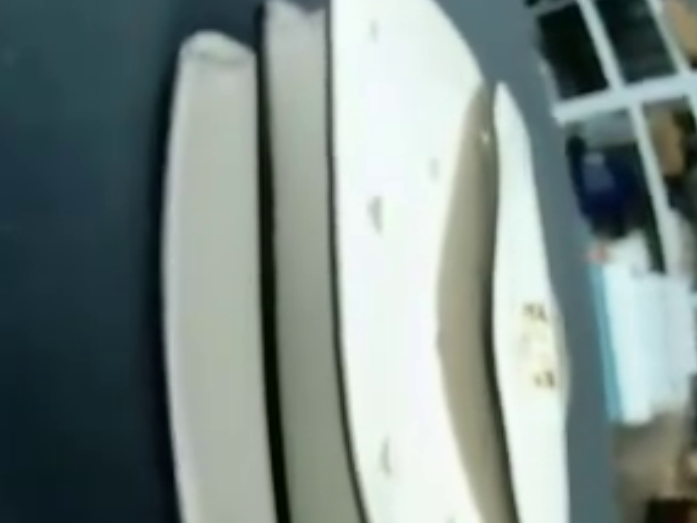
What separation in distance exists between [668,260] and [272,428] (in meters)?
2.720

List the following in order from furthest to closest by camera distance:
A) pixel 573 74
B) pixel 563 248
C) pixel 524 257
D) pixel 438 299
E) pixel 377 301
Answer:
1. pixel 573 74
2. pixel 563 248
3. pixel 524 257
4. pixel 438 299
5. pixel 377 301

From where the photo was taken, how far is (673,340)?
1.411 m

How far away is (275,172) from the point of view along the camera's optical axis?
0.148 metres

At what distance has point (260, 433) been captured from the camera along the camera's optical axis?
0.413 feet

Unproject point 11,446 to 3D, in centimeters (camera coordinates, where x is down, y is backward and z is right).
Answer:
(3.1, -8.4, -6.9)

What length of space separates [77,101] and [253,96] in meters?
0.057

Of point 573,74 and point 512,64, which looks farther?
point 573,74

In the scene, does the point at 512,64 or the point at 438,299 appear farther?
the point at 512,64

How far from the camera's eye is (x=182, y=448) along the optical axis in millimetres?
112

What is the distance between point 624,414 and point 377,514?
64.88 inches

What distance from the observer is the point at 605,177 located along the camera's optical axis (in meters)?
2.675

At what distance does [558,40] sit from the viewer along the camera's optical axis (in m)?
3.413

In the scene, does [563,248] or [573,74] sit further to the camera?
[573,74]

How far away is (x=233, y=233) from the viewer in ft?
0.459

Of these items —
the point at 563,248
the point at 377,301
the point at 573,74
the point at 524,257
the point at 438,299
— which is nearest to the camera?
the point at 377,301

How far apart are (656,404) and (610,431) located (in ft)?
4.074

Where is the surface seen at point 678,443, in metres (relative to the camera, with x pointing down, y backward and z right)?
(1.168, -3.010, 2.373)

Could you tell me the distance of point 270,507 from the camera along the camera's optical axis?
0.398 feet

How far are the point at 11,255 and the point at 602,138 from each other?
328.8 cm

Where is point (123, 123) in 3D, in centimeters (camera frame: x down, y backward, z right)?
(-4.0, -12.6, -5.8)

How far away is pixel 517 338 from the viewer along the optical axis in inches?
5.39

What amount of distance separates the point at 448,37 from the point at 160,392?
13.3 cm
